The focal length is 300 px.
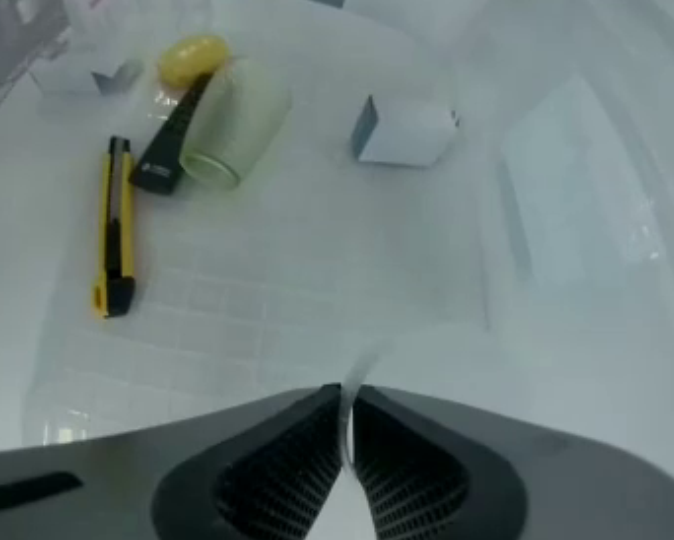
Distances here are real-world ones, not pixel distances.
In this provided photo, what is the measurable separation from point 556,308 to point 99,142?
1.556ft

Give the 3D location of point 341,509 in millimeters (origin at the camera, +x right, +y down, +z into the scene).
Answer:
(3, 198, 212)

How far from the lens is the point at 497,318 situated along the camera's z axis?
0.294 m

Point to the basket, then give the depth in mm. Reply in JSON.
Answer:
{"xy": [282, 306], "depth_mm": 246}

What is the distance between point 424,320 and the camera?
0.910ft

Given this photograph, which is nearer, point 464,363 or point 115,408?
point 115,408

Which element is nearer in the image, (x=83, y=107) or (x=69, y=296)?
(x=69, y=296)

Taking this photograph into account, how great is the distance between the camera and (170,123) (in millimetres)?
247

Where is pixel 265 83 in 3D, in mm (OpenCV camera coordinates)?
(-68, -171, 243)

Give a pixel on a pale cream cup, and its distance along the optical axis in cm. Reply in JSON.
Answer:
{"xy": [235, 121], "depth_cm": 22.8}

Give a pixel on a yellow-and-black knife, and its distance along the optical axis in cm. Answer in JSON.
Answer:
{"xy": [115, 229], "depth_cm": 21.0}

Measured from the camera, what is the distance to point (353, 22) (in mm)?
408

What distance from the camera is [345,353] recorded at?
0.249 meters

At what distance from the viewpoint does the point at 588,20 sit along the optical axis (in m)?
0.183

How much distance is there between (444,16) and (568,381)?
571mm

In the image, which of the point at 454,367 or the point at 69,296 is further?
the point at 454,367

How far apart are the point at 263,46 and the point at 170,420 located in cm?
43.6

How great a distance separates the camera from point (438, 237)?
311 mm

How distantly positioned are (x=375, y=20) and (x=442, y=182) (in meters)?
0.360

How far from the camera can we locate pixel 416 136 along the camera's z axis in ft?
0.949

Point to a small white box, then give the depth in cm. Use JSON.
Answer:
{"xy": [403, 129], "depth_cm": 27.7}
